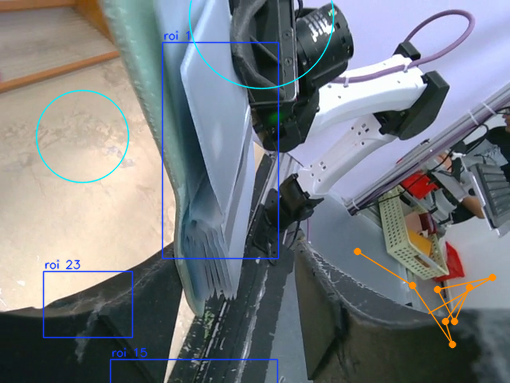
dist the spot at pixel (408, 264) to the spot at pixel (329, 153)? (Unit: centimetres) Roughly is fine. 59
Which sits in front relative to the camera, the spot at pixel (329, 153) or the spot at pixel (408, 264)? spot at pixel (329, 153)
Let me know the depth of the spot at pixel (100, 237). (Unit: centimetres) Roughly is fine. 48
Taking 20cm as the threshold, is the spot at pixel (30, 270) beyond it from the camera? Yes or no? yes
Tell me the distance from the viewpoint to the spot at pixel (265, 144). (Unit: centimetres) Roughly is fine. 37
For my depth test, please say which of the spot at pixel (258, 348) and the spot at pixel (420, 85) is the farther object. spot at pixel (258, 348)
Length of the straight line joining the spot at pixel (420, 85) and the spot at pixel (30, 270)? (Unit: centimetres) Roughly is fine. 57
